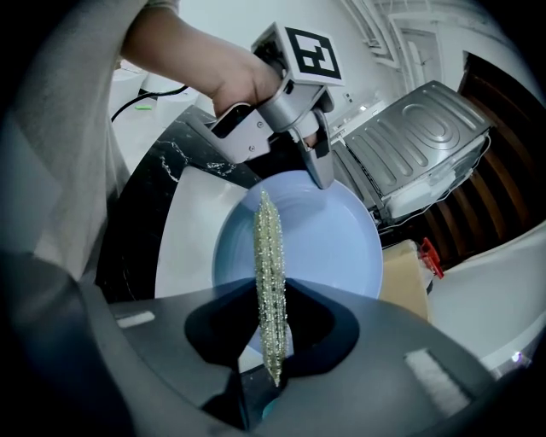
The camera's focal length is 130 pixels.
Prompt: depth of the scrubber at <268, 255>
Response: 8.2 cm

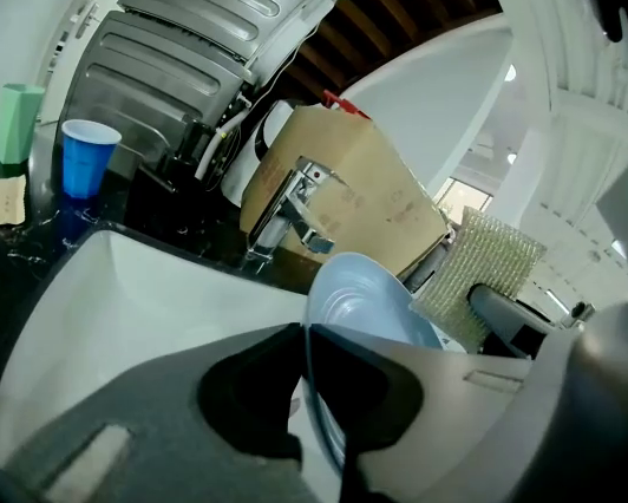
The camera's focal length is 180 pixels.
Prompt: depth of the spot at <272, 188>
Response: 44.3 cm

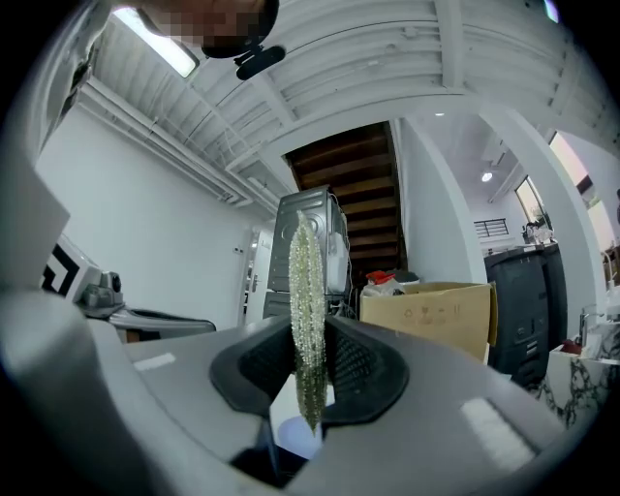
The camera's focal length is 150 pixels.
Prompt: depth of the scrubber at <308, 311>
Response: 7.7 cm

